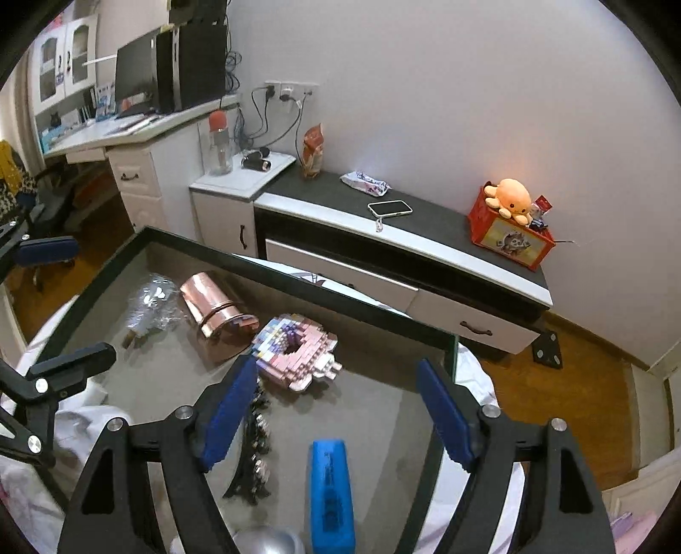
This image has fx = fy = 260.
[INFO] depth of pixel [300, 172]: 103 cm
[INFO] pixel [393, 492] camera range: 13 cm
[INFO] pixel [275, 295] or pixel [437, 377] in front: Pixel [437, 377]
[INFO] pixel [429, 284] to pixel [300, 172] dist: 70 cm
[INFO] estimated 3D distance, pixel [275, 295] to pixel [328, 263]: 74 cm
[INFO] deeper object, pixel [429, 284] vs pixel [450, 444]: Pixel [429, 284]
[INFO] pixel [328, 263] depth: 93 cm
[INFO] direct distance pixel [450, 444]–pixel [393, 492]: 10 cm
